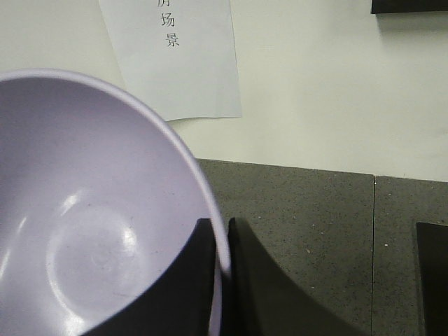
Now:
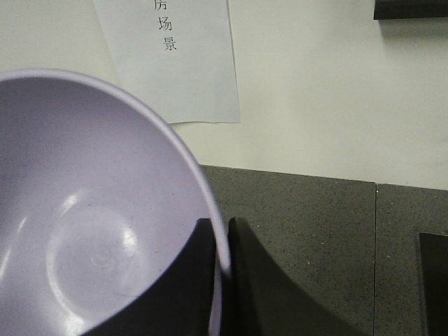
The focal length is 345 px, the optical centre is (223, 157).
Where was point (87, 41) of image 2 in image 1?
[91, 37]
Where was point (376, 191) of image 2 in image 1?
[375, 183]
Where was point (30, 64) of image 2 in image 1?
[35, 61]
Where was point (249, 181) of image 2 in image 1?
[250, 174]
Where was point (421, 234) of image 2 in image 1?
[418, 224]
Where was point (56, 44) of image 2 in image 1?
[61, 40]
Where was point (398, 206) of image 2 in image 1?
[396, 197]
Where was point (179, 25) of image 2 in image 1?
[182, 21]
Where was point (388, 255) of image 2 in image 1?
[385, 244]
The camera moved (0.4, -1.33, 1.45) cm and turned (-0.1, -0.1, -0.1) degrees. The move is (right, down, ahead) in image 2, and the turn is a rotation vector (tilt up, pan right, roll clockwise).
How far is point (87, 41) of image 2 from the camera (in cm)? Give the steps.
In image 1: (91, 37)
Lens distortion: small
Corrected for the turn = (91, 37) rotated by (0.1, 0.1, 0.1) degrees = (92, 36)
Disparity in x = 92 − 87 = 5 px, too small to triangulate
Depth by eye ≈ 66.0 cm
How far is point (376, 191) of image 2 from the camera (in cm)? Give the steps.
In image 1: (375, 183)
Lens distortion: small
Corrected for the turn = (375, 183) rotated by (0.1, 0.1, 0.1) degrees = (376, 183)
Disparity in y = 183 − 191 = -8 px, too small to triangulate
Depth by eye ≈ 62.3 cm
